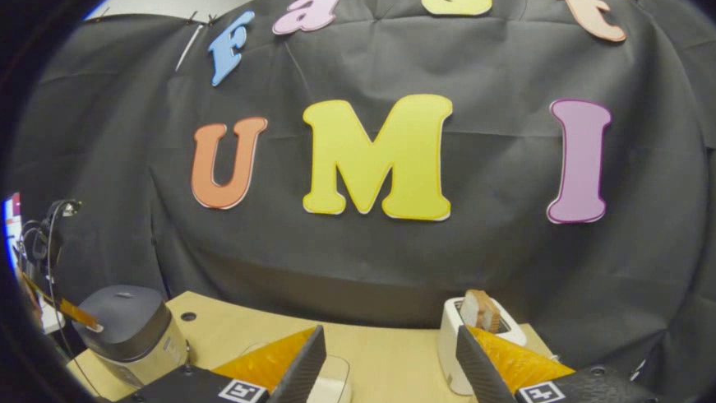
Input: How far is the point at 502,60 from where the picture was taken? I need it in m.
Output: approx. 0.483 m
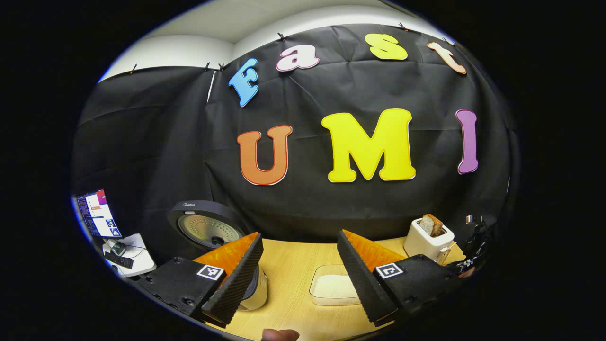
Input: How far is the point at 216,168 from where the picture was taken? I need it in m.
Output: approx. 0.783 m
